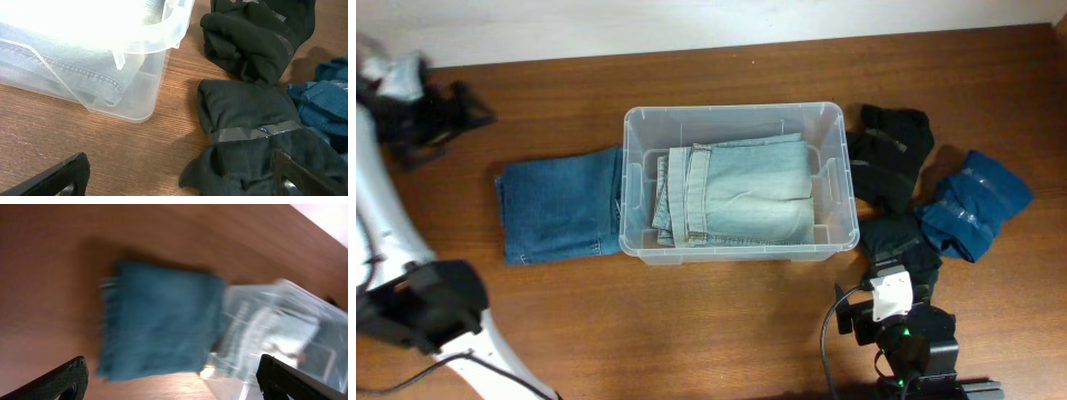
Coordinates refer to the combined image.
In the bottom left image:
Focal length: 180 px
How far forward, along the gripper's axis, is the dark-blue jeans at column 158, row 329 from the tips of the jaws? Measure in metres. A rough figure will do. Close to 0.18 metres.
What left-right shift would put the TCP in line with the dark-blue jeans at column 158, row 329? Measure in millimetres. It comes to 28 millimetres to the left.
